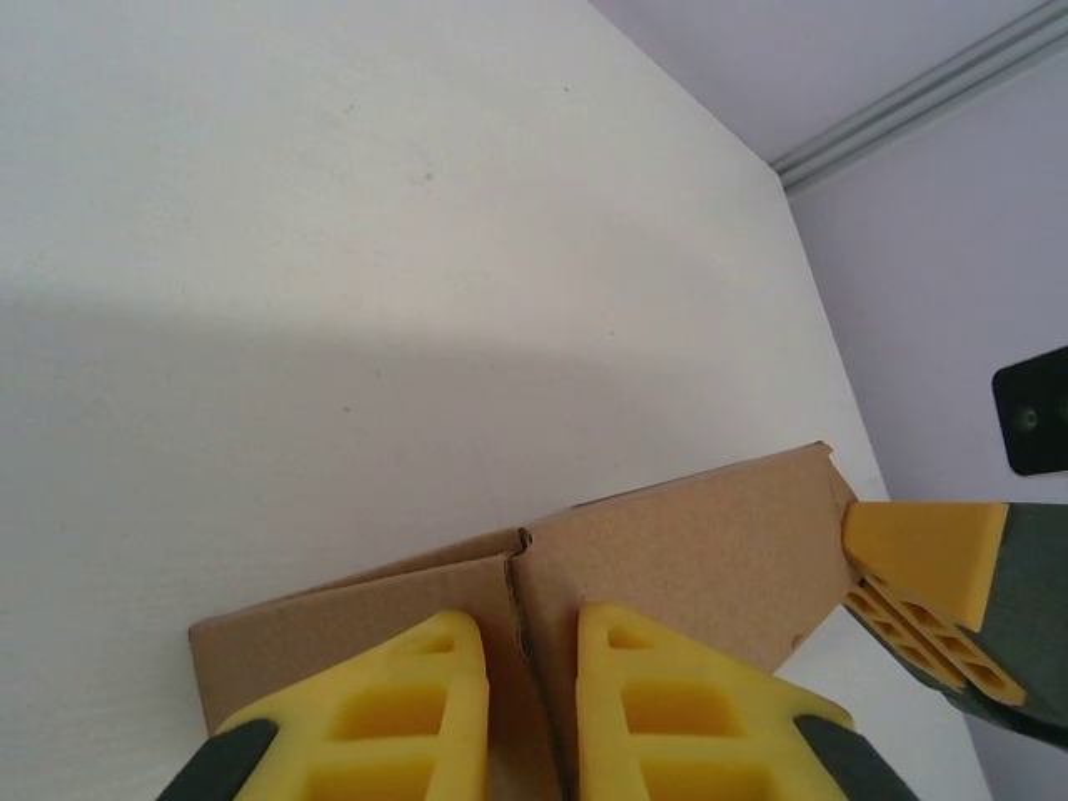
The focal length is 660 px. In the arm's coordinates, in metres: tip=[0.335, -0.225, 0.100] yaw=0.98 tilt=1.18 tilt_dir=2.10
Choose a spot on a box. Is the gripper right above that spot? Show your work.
Box: at (701, 553)
Spot straight below the gripper: (266, 689)
Error right in the picture: about 0.036 m
Error up in the picture: about 0.020 m
Picture right, in the arm's axes = (cos(yaw), sin(yaw)) = (cos(0.98), sin(0.98)) = (0.557, 0.830)
Picture up, in the arm's axes = (-sin(yaw), cos(yaw)) = (-0.830, 0.557)
Move = error right * picture right + error up * picture up = 0.036 * (0.557, 0.830) + 0.020 * (-0.830, 0.557) = (0.003, 0.041) m
Target = tip + move = (0.335, -0.225) + (0.003, 0.041) = (0.338, -0.184) m
Length of the move = sqrt(0.003^2 + 0.041^2) = 0.041 m
Lined up (within 0.02 m)? 0.041 >= 0.02, so no
